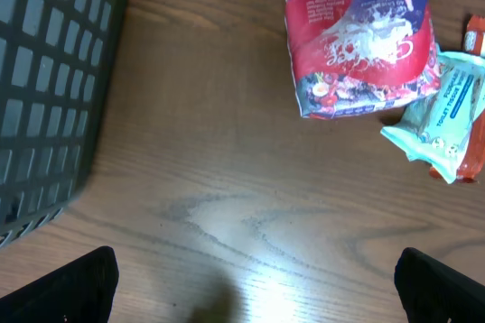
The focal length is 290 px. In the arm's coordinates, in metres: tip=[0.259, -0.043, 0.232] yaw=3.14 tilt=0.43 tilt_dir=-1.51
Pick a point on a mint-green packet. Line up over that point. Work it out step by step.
Mint-green packet: pixel (431, 133)
Where the gripper would land: (259, 183)
Offset right in the picture ≈ 0.165 m
Offset up in the picture ≈ 0.056 m
Picture right, in the arm's axes = (cos(yaw), sin(yaw)) = (cos(3.14), sin(3.14)) = (-1.000, 0.002)
Picture up, in the arm's axes = (-sin(yaw), cos(yaw)) = (-0.002, -1.000)
Move = offset right × picture right + offset up × picture up = 0.165 × (-1.000, 0.002) + 0.056 × (-0.002, -1.000) = (-0.165, -0.056) m
Target = tip + move = (0.259, -0.043) + (-0.165, -0.056) = (0.094, -0.099) m
Length of the move = √((-0.165)² + (-0.056)²) = 0.174 m
Lined up before moving (within 0.02 m)? 0.174 ≥ 0.02, so no
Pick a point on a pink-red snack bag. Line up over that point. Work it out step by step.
Pink-red snack bag: pixel (363, 47)
Where the gripper would land: (259, 183)
Offset right in the picture ≈ 0.093 m
Offset up in the picture ≈ 0.132 m
Picture right, in the arm's axes = (cos(yaw), sin(yaw)) = (cos(3.14), sin(3.14)) = (-1.000, 0.002)
Picture up, in the arm's axes = (-sin(yaw), cos(yaw)) = (-0.002, -1.000)
Move = offset right × picture right + offset up × picture up = 0.093 × (-1.000, 0.002) + 0.132 × (-0.002, -1.000) = (-0.093, -0.132) m
Target = tip + move = (0.259, -0.043) + (-0.093, -0.132) = (0.166, -0.175) m
Length of the move = √((-0.093)² + (-0.132)²) = 0.161 m
Lined up before moving (within 0.02 m)? 0.161 ≥ 0.02, so no
